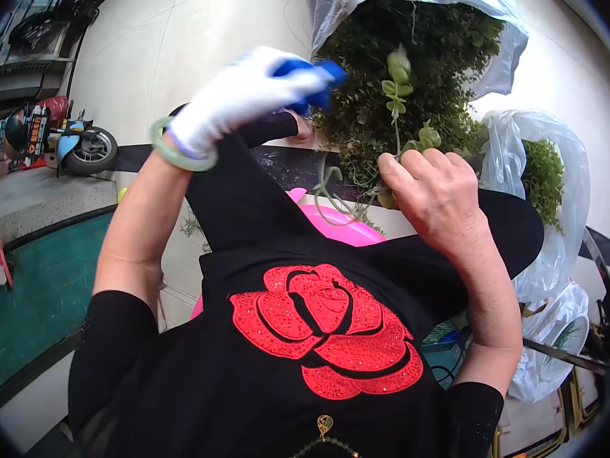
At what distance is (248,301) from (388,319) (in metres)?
0.151

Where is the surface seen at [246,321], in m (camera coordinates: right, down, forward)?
(-0.048, 0.078, 0.180)

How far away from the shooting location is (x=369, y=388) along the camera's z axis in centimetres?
16.4

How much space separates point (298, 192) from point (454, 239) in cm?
60.1

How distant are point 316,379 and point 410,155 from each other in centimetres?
21.3

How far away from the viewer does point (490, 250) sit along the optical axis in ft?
0.609

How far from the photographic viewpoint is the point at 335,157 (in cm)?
72.2

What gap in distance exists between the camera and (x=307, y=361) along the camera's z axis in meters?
0.173

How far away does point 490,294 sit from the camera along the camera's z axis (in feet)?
0.637

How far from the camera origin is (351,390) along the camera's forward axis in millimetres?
167

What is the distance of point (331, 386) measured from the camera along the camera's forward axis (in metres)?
0.162

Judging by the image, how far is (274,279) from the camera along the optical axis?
275 millimetres

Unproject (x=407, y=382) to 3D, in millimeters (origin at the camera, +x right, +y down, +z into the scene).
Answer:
(93, 137, 160)

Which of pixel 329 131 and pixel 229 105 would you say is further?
pixel 329 131

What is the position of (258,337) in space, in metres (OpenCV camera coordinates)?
(-0.037, 0.088, 0.172)

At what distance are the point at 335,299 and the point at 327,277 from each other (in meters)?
0.048

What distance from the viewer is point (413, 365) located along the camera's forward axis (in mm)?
176

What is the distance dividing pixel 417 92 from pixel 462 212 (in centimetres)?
44.7

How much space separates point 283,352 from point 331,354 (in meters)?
0.045
